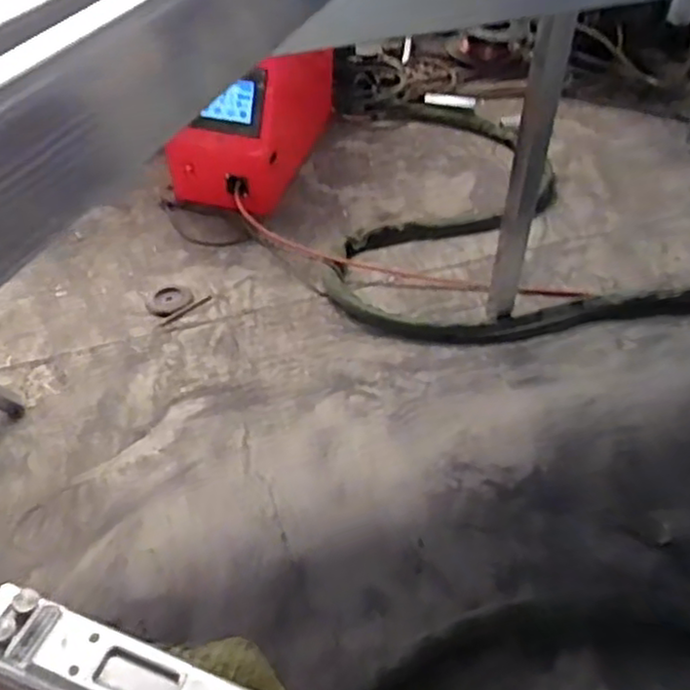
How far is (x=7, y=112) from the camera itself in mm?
370

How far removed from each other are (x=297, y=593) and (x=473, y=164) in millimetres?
1281

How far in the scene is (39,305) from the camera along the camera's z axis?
1.506 m

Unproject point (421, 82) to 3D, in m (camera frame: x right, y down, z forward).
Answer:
(0.236, -0.811, 2.198)

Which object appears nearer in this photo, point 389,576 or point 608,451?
point 389,576

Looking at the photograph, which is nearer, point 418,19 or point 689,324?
point 418,19

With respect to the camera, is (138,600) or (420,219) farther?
(420,219)

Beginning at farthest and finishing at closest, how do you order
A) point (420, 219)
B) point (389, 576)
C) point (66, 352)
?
point (420, 219) > point (66, 352) > point (389, 576)

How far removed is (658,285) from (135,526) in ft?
3.865

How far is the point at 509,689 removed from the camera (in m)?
0.963

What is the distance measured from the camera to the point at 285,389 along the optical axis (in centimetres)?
132.9

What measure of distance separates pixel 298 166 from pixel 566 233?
713 millimetres

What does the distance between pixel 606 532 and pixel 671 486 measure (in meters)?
0.151

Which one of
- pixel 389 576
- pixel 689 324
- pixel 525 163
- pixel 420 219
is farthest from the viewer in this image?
pixel 420 219

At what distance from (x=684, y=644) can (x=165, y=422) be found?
2.937 feet

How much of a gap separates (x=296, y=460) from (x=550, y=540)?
0.434 metres

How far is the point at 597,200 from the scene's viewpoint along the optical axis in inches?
68.43

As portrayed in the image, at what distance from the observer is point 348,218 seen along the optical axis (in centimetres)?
175.4

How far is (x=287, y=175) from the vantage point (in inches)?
73.87

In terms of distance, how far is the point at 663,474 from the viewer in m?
1.236

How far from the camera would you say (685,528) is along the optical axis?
113.3cm

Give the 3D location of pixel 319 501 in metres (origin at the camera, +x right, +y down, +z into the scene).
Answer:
(-0.043, 0.262, 1.194)

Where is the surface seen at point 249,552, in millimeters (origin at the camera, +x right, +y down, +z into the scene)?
(-149, 325, 1119)
